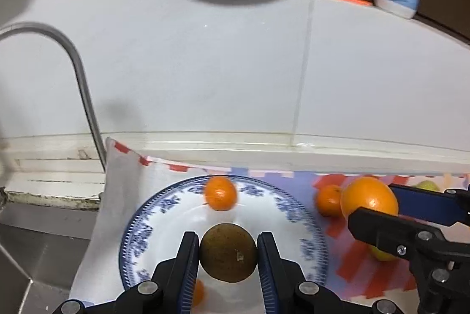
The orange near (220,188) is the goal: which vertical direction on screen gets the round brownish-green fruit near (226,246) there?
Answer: up
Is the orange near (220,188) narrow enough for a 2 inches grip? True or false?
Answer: true
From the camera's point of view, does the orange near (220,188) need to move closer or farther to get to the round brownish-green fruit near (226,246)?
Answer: closer
